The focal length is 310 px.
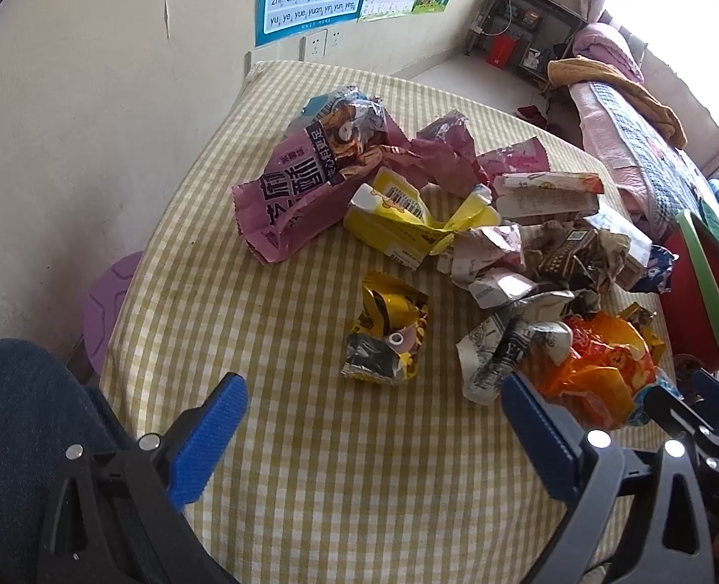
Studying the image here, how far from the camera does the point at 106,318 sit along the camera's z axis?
36.4 centimetres

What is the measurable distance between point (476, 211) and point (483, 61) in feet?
7.780

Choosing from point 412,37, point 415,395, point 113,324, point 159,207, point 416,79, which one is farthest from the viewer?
point 416,79

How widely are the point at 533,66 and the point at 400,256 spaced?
2.462m

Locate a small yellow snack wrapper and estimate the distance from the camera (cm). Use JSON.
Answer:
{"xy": [385, 339], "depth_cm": 15.8}

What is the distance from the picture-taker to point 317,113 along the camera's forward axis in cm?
23.9

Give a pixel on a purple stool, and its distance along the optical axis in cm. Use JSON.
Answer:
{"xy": [106, 313], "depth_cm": 36.7}

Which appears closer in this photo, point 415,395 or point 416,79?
point 415,395

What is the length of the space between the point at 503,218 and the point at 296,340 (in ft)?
0.607

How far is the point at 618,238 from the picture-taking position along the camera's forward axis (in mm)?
182

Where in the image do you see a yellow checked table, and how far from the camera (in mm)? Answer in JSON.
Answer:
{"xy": [327, 476], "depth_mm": 148}

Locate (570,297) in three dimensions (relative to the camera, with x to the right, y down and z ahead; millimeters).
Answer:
(123, 3, 153)

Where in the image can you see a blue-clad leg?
(22, 425)

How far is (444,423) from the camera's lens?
170mm

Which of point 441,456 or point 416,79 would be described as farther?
point 416,79

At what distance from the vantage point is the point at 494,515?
146 mm

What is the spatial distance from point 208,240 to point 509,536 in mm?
287

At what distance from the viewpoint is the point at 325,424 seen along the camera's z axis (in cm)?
16.2

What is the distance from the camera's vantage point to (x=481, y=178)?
0.226 m

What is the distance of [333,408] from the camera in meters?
0.166

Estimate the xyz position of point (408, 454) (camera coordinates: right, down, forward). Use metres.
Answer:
(0.027, 0.093, 0.160)

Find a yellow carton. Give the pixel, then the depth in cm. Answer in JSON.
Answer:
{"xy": [403, 217], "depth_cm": 17.6}

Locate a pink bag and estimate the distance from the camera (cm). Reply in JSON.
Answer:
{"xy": [296, 191], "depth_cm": 18.7}
